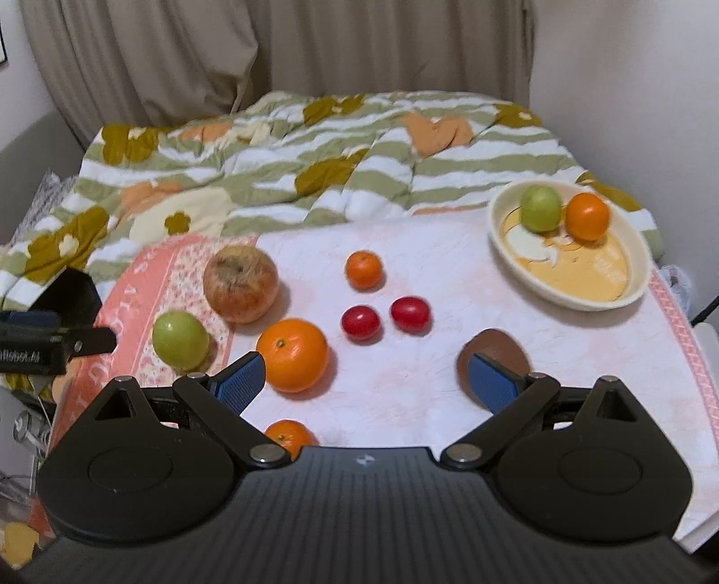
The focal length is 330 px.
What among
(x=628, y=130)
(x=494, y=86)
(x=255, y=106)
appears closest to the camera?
(x=628, y=130)

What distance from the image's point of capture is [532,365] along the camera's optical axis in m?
0.251

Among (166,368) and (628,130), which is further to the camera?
(628,130)

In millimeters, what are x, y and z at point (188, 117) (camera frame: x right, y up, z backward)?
(-745, 674, -1174)

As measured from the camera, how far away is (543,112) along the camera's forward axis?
109.5 cm

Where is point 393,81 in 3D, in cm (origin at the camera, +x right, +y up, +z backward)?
(12.8, 83.0, -125.8)

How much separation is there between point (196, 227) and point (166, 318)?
532 mm

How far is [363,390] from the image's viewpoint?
255 mm

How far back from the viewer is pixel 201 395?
0.257 ft

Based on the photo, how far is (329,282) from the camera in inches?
13.12

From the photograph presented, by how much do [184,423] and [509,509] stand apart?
86mm

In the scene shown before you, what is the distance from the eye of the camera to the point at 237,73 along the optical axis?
104.1cm

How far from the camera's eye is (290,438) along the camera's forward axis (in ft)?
0.671

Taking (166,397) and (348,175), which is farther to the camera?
(348,175)

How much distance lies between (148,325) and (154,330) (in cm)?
7.9

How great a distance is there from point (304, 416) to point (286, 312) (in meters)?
0.106

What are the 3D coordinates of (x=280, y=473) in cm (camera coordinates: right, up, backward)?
(-1.5, -3.5, -5.1)

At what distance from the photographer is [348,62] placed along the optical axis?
1197 millimetres

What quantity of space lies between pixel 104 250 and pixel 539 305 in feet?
3.127

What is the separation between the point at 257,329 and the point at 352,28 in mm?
1293

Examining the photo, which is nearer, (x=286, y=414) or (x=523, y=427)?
(x=523, y=427)

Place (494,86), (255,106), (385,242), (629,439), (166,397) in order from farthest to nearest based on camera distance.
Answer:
(494,86), (255,106), (385,242), (166,397), (629,439)

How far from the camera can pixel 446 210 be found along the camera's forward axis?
627 millimetres
